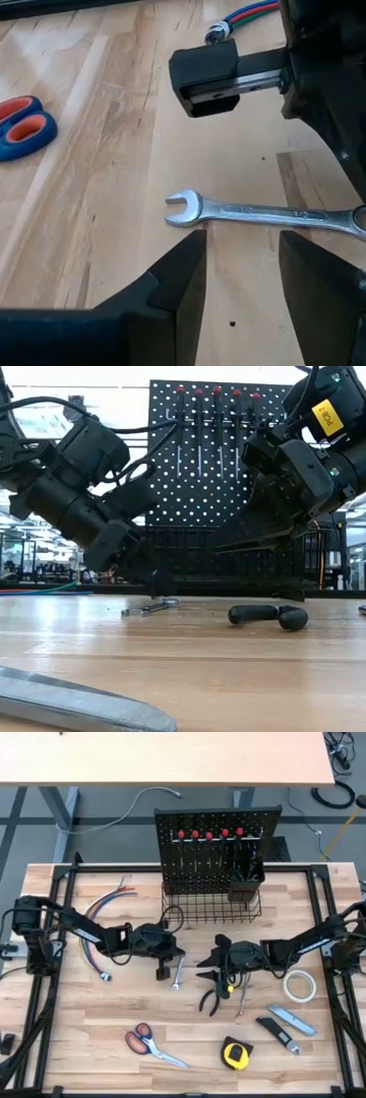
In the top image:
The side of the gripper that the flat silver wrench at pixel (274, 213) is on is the right.
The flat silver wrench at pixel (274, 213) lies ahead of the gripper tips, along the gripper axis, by 8.2 cm.
